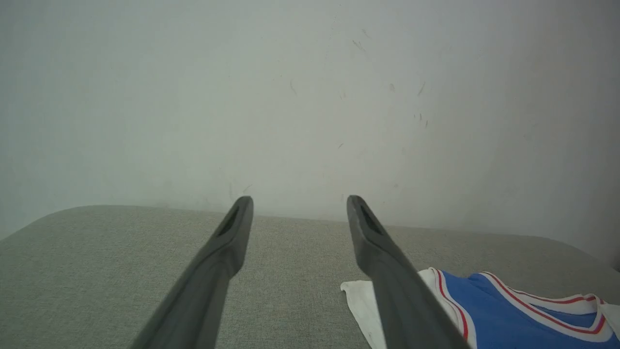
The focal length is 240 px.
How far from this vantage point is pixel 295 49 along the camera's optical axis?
1.500ft

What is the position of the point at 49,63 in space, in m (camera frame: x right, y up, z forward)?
(-0.496, 0.202, 0.429)

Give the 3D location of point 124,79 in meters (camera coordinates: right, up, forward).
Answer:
(-0.356, 0.173, 0.454)

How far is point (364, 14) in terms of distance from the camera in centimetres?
44.5

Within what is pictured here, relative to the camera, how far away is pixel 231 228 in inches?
3.40

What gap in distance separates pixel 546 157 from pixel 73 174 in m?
1.110

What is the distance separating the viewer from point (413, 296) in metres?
0.061

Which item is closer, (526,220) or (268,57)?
(268,57)

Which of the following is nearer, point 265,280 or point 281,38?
point 265,280

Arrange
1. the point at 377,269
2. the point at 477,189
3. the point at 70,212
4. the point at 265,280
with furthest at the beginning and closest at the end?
the point at 477,189
the point at 70,212
the point at 265,280
the point at 377,269

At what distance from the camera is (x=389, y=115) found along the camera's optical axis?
513 mm

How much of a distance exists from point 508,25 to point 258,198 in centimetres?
64.2

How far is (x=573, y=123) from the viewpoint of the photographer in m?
0.549

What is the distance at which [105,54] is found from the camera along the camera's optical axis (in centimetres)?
43.5

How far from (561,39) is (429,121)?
0.332 metres

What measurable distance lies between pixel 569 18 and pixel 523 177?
0.364 m

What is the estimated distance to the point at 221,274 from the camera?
7.5cm

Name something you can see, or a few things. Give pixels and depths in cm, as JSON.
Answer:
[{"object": "plain pale wall", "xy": [291, 97], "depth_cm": 48.8}]
